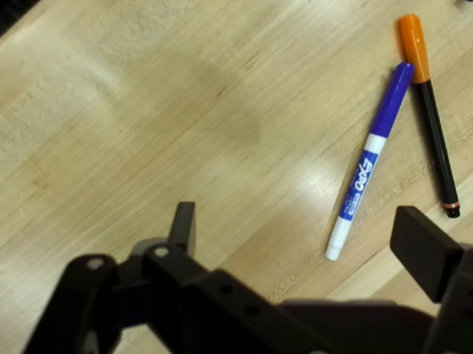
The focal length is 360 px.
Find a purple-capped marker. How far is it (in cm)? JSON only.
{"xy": [403, 73], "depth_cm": 22.0}
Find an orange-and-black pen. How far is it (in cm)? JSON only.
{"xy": [414, 43], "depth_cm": 21.8}
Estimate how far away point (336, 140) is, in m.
0.234
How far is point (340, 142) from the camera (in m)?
0.235
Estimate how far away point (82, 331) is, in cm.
8.0
